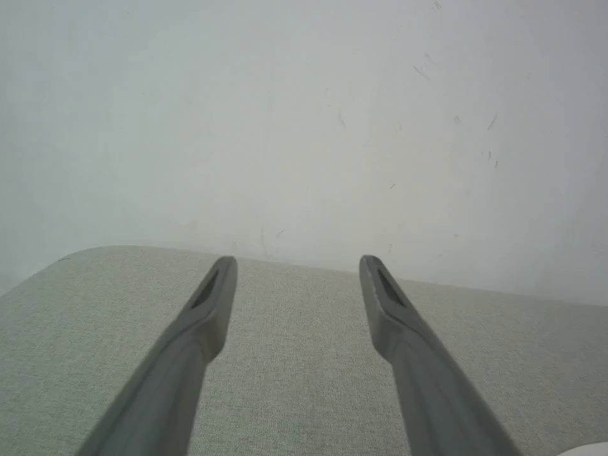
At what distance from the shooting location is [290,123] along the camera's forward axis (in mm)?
561

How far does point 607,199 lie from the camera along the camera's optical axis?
583mm

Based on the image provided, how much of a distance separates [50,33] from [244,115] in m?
0.351

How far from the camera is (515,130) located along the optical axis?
545mm

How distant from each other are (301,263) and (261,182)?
7.43 inches

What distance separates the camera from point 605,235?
2.005 ft

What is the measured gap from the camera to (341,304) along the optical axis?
1.289 ft

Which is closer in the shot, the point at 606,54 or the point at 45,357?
the point at 45,357

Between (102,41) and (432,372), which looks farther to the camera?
(102,41)

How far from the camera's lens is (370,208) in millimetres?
612

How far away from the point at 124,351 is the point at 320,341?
0.623ft

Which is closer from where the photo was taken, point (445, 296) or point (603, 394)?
point (603, 394)

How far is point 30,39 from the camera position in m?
0.530

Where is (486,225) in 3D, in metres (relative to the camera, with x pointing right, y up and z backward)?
(0.365, 0.006, -0.613)

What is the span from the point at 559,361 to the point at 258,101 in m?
0.569

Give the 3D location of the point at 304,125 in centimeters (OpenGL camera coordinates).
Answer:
(0.0, 18.3, -56.0)

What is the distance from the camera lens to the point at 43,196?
640 millimetres

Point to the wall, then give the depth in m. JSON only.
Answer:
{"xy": [311, 95], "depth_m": 0.542}
